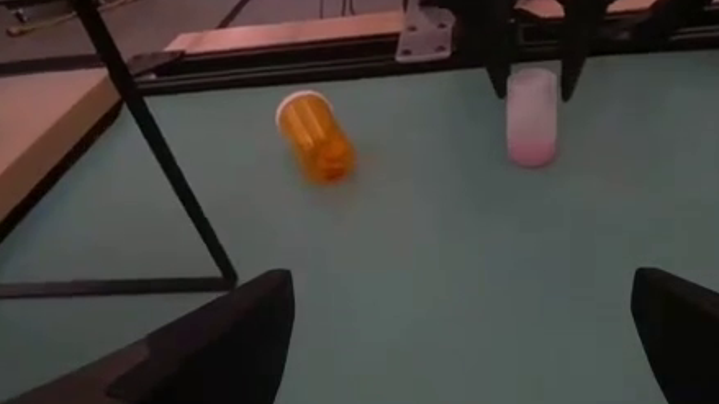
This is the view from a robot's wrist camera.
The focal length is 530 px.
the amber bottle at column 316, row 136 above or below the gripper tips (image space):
Above
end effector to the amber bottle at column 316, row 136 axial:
26.9cm
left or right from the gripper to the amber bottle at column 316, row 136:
Left
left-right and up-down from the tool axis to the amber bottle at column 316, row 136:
8.2cm to the left and 2.8cm down
